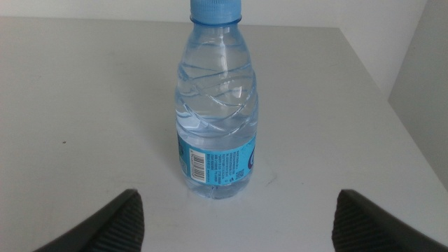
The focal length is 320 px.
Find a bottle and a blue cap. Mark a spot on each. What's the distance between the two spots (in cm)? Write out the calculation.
Bottle: at (217, 96), depth ≈ 21.6 cm
Blue cap: at (212, 11), depth ≈ 18.9 cm
Difference in the image plane ≈ 4.8 cm
Depth difference = 21.6 − 18.9 = 2.7 cm
Total distance = √(difference in the image plane² + depth difference²) = √(4.8² + 2.7²) = 5.5 cm
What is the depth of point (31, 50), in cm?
48.6
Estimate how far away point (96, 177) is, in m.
0.296
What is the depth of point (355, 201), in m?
0.103
